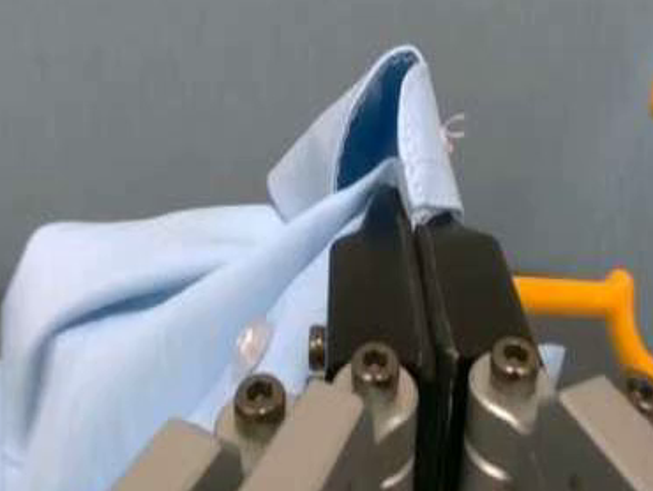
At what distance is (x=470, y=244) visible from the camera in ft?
0.41

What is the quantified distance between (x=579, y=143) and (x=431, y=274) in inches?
23.11

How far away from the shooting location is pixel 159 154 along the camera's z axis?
1.657 feet

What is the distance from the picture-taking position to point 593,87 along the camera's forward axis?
0.60 meters

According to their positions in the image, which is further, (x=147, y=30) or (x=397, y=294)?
(x=147, y=30)

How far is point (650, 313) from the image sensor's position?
0.61 m

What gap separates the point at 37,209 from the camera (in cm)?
49.7

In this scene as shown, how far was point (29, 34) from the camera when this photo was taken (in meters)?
0.43

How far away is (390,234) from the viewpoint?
0.418ft

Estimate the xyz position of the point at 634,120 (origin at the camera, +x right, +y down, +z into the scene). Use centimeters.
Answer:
(33.8, -10.2, 60.8)

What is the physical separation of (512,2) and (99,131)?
382mm

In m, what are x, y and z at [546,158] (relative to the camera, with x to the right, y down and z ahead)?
(0.247, -0.073, 0.628)

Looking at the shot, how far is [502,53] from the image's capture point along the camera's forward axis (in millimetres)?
552

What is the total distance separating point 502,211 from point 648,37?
0.665ft

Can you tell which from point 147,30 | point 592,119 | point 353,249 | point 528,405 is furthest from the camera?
point 592,119

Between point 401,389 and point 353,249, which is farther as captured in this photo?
point 353,249

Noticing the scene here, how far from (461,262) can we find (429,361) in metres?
0.03

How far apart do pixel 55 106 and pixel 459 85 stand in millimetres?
363

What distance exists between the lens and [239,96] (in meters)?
0.50

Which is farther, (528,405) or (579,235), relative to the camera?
(579,235)

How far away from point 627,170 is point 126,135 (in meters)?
0.53

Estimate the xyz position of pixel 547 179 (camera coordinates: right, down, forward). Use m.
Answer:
(0.255, -0.057, 0.645)

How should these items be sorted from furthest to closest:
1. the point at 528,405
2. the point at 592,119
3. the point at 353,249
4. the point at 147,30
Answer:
the point at 592,119 → the point at 147,30 → the point at 353,249 → the point at 528,405
